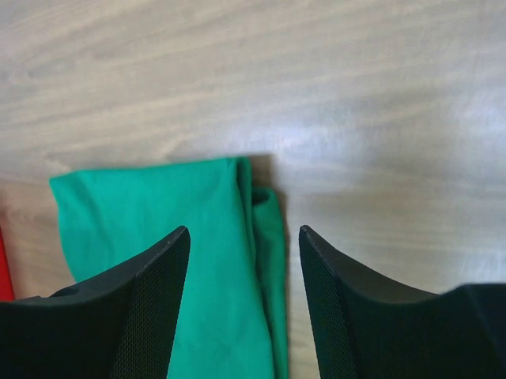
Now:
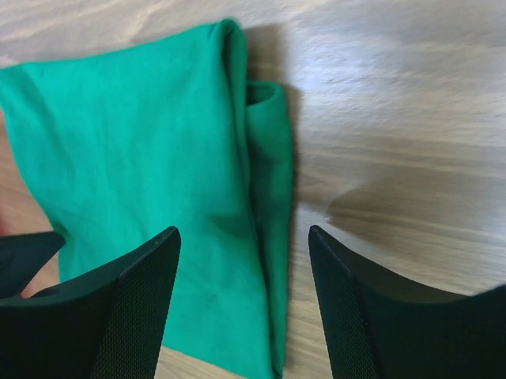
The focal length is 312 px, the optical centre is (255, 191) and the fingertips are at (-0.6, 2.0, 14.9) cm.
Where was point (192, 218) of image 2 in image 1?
[214, 284]
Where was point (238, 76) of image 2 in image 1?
[246, 189]
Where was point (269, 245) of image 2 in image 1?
[271, 302]
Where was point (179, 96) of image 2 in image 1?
[205, 201]
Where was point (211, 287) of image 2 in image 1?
[227, 341]
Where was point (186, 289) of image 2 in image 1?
[206, 344]
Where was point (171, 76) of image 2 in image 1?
[199, 186]
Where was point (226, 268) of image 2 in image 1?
[239, 323]
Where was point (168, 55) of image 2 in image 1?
[198, 174]
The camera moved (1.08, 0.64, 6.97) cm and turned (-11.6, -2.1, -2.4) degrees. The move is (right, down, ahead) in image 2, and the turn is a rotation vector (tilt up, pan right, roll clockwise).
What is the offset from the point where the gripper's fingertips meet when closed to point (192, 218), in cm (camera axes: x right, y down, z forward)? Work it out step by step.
Match in image 1: (214, 284)
Lens distortion: small
With the camera's turn undone = (214, 284) rotated by (11.6, 2.1, 2.4) degrees = (225, 217)
Shift in x = 225 − 192 = 33 px
Pixels from centre = 225 − 255 = -30 px
Depth = (focal length × move right − pixels from centre × move ahead) ÷ shift = (312 × 1.08 − (-30) × 6.97) ÷ 33 = (336.96 − (-209.1)) ÷ 33 = 546.06 ÷ 33 = 16.5 cm
Right of the camera = (x − centre x) × depth ÷ focal length = (192 − 255) × 16.5 ÷ 312 = -3.3 cm
Down from the camera = (y − centre y) × depth ÷ focal length = (218 − 191) × 16.5 ÷ 312 = 1.4 cm
Offset = (right, down, depth) − fingertips = (-3.3, 1.4, 16.5) − (-0.6, 2.0, 14.9) = (-2.7, -0.6, 1.6) cm
Between the fingers? maybe
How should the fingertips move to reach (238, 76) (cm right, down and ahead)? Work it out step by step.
Match in image 1: (246, 189)
Lens distortion: small
With the camera's turn undone = (246, 189) rotated by (11.6, 2.1, 2.4) degrees = (259, 125)
Shift in y = 125 − 76 = 49 px
Pixels from centre = 125 − 191 = -66 px
Depth = (focal length × move down − pixels from centre × move ahead) ÷ shift = (312 × 0.64 − (-66) × 6.97) ÷ 49 = (199.68 − (-460.02)) ÷ 49 = 659.7 ÷ 49 = 13.5 cm
Right of the camera = (x − centre x) × depth ÷ focal length = (238 − 255) × 13.5 ÷ 312 = -0.7 cm
Down from the camera = (y − centre y) × depth ÷ focal length = (76 − 191) × 13.5 ÷ 312 = -5.0 cm
Offset = (right, down, depth) − fingertips = (-0.7, -5.0, 13.5) − (-0.6, 2.0, 14.9) = (-0.1, -7.0, -1.4) cm
Between the fingers? no
